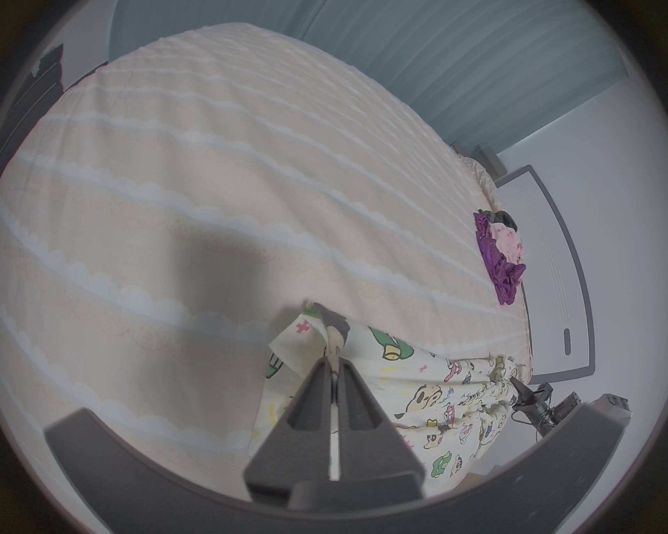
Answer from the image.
Which has the lower depth value, point 257,277 or point 488,356?
point 257,277
From where the camera sits, does point 392,184 lie nearer than point 328,173?
no
How far is point 255,271 located from point 257,277? Answer in cm.
0.5 centimetres
